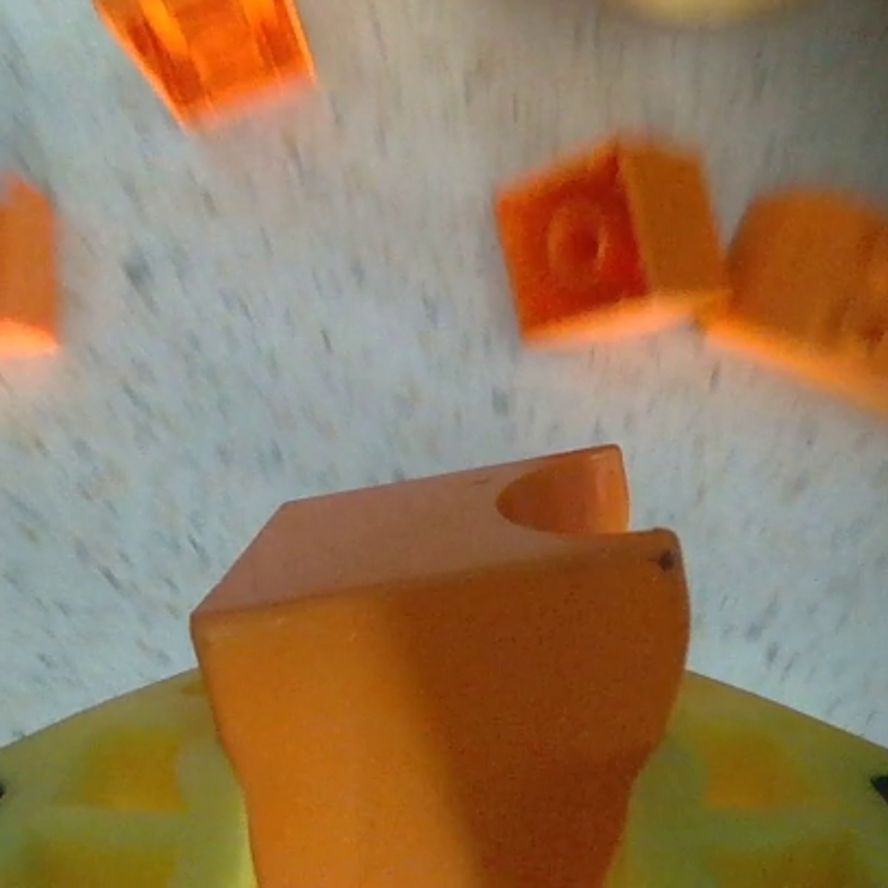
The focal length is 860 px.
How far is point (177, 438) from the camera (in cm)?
17.8
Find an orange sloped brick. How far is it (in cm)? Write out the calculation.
Pixel: (440, 664)
Edges: (220, 732), (683, 651)
Size in pixels = √((683 − 220)² + (732 − 651)²) = 470 px
True size ≈ 3.6 cm
Depth = focal length × true size / size in pixels = 860 × 3.6 / 470 = 6.6 cm
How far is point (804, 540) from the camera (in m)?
0.172
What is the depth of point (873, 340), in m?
0.156
